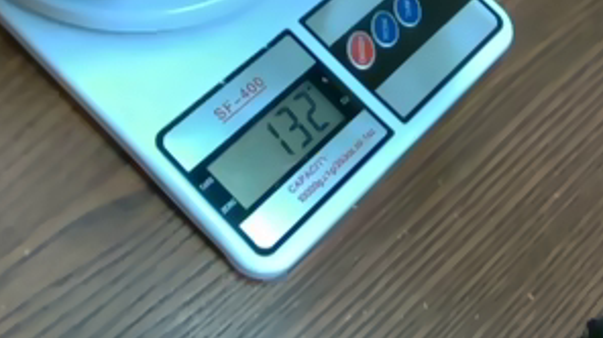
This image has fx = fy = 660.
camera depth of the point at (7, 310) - 21.3 centimeters.
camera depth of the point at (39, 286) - 21.8 centimeters.
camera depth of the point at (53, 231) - 22.6 centimeters.
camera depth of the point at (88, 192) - 23.3 centimeters.
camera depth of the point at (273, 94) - 23.6 centimeters.
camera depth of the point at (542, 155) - 26.6 centimeters.
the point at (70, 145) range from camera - 23.9 centimeters.
